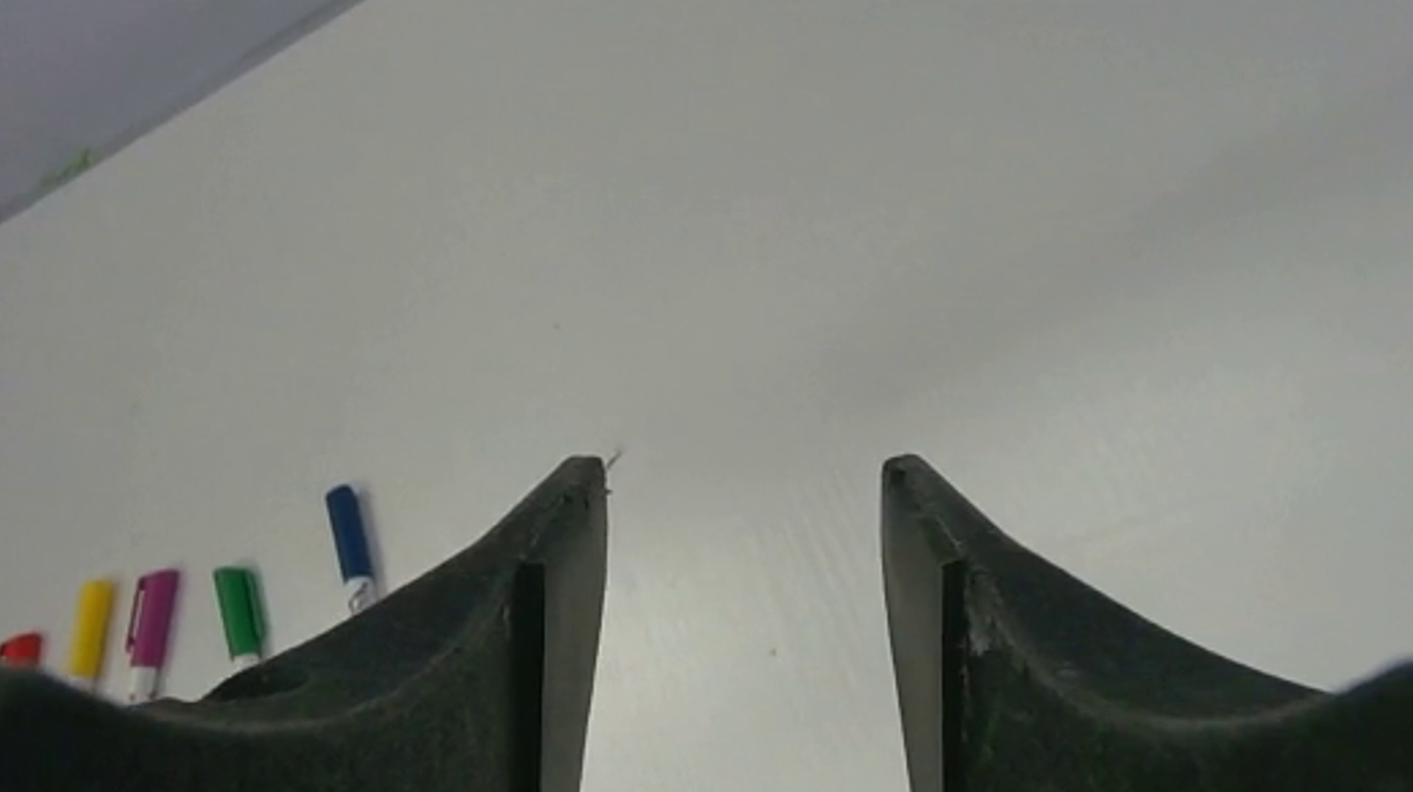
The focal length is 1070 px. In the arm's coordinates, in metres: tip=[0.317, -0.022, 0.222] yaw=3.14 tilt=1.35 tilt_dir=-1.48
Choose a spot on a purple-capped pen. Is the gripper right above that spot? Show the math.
Purple-capped pen: pixel (153, 594)
Going straight down, the gripper lands at: (1007, 686)
Offset right in the picture ≈ -0.354 m
Offset up in the picture ≈ 0.056 m
Picture right, in the arm's axes = (cos(yaw), sin(yaw)) = (cos(3.14), sin(3.14)) = (-1.000, 0.002)
Picture up, in the arm's axes = (-sin(yaw), cos(yaw)) = (-0.002, -1.000)
Move = offset right * picture right + offset up * picture up = -0.354 * (-1.000, 0.002) + 0.056 * (-0.002, -1.000) = (0.354, -0.057) m
New position = tip + move = (0.317, -0.022) + (0.354, -0.057) = (0.671, -0.079) m
Distance to move = sqrt(0.354^2 + (-0.057)^2) = 0.359 m
Lined up (within 0.02 m)? 0.359 >= 0.02, so no
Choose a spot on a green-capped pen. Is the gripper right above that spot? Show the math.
Green-capped pen: pixel (238, 583)
Going straight down, the gripper lands at: (1007, 686)
Offset right in the picture ≈ -0.308 m
Offset up in the picture ≈ 0.058 m
Picture right, in the arm's axes = (cos(yaw), sin(yaw)) = (cos(3.14), sin(3.14)) = (-1.000, 0.002)
Picture up, in the arm's axes = (-sin(yaw), cos(yaw)) = (-0.002, -1.000)
Move = offset right * picture right + offset up * picture up = -0.308 * (-1.000, 0.002) + 0.058 * (-0.002, -1.000) = (0.308, -0.059) m
New position = tip + move = (0.317, -0.022) + (0.308, -0.059) = (0.625, -0.081) m
Distance to move = sqrt(0.308^2 + (-0.059)^2) = 0.314 m
Lined up (within 0.02 m)? 0.314 >= 0.02, so no
